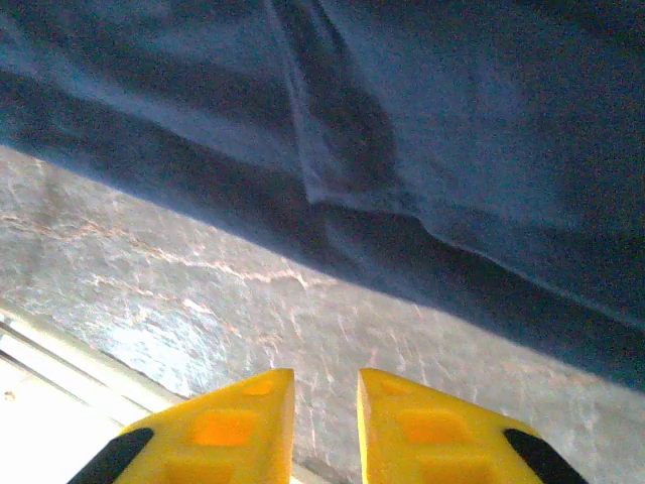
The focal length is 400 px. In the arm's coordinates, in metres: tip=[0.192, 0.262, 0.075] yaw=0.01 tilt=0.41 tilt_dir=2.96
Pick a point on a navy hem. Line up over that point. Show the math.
Navy hem: at (443, 269)
Going straight down, the gripper lands at: (391, 279)
Gap right in the image: about 0.018 m
Gap up in the image: about 0.007 m
Image right, in the arm's axes = (cos(yaw), sin(yaw)) = (cos(0.01), sin(0.01)) = (1.000, 0.010)
Image up, in the arm's axes = (-sin(yaw), cos(yaw)) = (-0.010, 1.000)
Move = gap right * image right + gap up * image up = 0.018 * (1.000, 0.010) + 0.007 * (-0.010, 1.000) = (0.018, 0.007) m
Target = tip + move = (0.192, 0.262) + (0.018, 0.007) = (0.210, 0.269) m
Distance to move = sqrt(0.018^2 + 0.007^2) = 0.019 m
Lined up before moving (within 0.02 m)? 0.019 < 0.02, so yes
